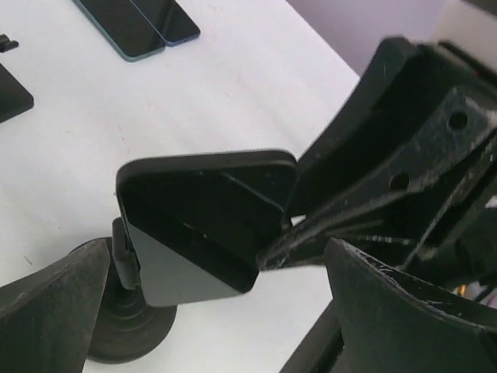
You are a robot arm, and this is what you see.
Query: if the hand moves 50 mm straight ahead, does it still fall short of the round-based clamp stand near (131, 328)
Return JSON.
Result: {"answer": false}
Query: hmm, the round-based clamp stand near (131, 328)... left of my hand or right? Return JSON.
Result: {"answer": "left"}
